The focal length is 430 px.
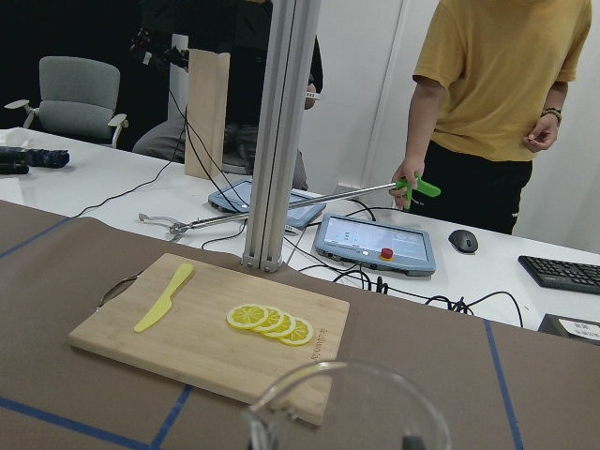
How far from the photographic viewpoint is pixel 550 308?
3.310 ft

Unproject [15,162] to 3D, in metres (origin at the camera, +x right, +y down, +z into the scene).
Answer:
(-0.814, -0.174, 1.231)

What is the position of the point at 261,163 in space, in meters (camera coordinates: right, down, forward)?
(-0.064, -0.096, 0.690)

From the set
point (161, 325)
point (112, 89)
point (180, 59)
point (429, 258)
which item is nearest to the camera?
point (161, 325)

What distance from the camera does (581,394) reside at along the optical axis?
0.612 meters

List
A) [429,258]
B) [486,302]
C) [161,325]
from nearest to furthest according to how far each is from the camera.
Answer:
[161,325], [486,302], [429,258]

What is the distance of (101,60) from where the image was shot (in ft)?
8.304

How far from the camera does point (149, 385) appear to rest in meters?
0.515

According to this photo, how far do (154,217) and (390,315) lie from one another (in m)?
0.696

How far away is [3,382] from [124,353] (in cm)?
13.0

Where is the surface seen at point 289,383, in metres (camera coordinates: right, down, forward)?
(-0.010, 0.140, 0.379)

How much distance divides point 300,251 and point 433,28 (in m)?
0.773

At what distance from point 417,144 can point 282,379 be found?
992 mm

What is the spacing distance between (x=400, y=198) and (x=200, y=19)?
77.0 cm

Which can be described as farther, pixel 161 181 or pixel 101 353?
pixel 161 181

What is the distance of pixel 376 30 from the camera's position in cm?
234.0

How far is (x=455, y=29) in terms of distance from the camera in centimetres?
123.3

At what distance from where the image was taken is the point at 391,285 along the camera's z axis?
0.999 m

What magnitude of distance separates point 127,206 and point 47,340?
0.659m

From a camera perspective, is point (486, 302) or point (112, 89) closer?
point (486, 302)

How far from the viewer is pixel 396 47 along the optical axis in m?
2.351

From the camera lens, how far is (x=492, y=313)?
3.124 feet

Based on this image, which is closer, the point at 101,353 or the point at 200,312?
the point at 101,353
